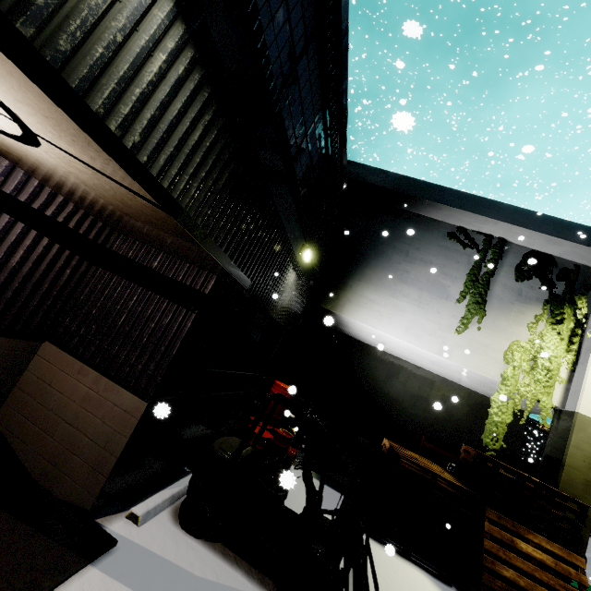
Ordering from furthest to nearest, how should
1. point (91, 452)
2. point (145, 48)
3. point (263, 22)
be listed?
point (91, 452) > point (263, 22) > point (145, 48)

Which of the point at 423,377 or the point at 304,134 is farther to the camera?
the point at 423,377

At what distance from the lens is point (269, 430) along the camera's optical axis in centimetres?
751

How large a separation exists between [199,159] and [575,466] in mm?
12046

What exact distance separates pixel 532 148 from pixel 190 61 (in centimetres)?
290

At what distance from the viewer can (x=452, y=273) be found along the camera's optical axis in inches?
427

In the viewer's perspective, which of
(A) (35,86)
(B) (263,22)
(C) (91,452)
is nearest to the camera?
(A) (35,86)

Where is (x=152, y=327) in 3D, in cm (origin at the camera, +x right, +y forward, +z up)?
(-201, 416, -45)

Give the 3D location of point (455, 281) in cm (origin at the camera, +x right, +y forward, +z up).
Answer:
(583, 1075, 52)

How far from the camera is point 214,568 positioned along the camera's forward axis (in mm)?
3861

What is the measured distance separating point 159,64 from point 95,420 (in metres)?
4.13

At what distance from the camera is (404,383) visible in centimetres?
1374

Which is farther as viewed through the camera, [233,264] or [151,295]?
[151,295]

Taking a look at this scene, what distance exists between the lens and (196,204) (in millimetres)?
3238

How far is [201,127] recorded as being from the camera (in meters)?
2.89

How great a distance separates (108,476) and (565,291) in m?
13.3

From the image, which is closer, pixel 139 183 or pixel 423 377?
pixel 139 183

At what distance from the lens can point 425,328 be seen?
10461 millimetres

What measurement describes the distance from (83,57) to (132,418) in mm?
3761

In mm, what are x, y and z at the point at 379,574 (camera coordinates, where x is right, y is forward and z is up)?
(1560, 5516, -5214)

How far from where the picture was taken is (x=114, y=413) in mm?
3898

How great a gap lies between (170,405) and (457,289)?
10096 mm

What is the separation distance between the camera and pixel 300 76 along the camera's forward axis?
14.6ft
